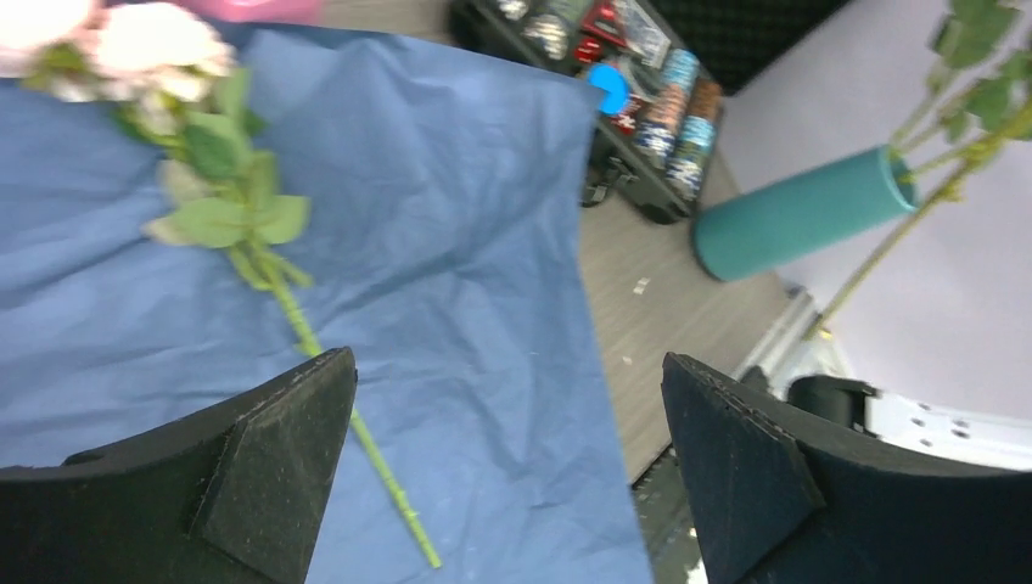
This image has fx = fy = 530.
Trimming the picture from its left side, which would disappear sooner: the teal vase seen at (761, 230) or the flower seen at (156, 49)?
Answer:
The flower
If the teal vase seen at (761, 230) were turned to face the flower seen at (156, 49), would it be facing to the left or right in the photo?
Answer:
Left
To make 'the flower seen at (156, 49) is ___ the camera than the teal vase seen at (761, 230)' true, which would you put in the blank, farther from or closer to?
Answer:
Closer to
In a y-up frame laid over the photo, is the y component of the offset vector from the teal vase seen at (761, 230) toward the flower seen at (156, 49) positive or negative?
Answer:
Positive
